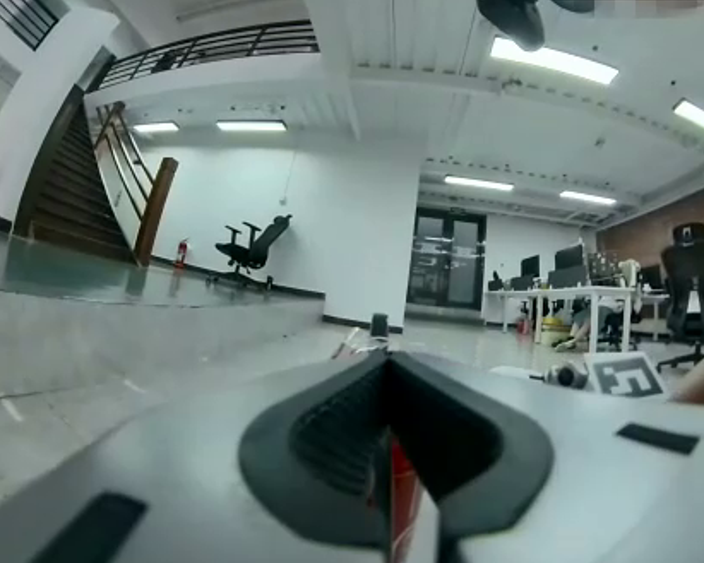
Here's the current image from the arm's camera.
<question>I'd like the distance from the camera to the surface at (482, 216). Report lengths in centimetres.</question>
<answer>524.1 cm</answer>
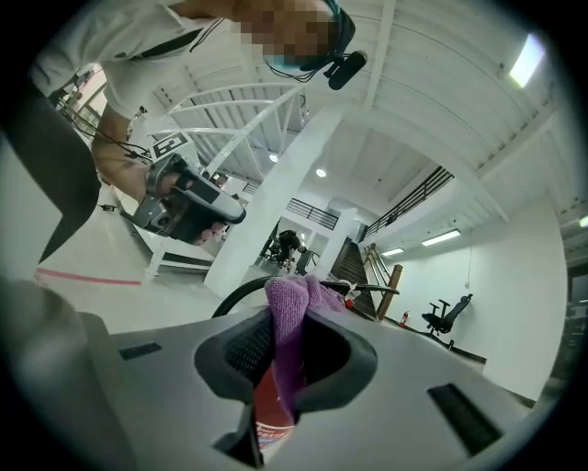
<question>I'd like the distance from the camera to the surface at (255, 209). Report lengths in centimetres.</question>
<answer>104.7 cm</answer>
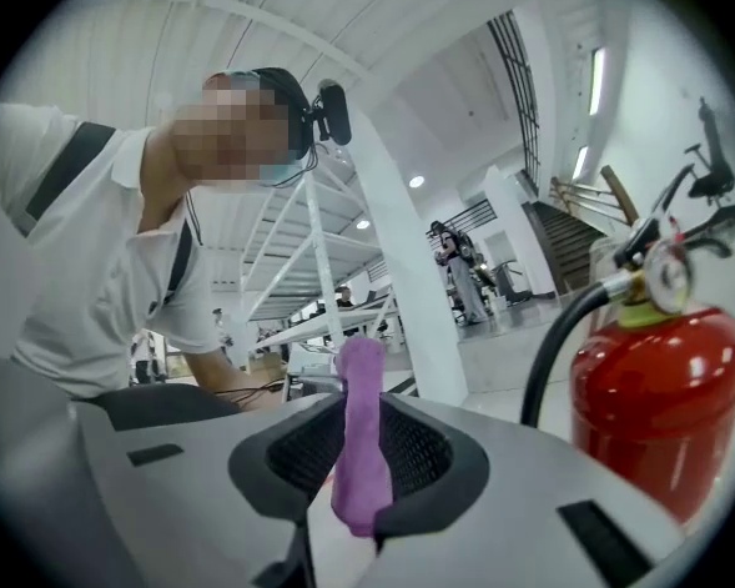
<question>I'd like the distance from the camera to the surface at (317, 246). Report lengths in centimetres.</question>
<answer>84.3 cm</answer>
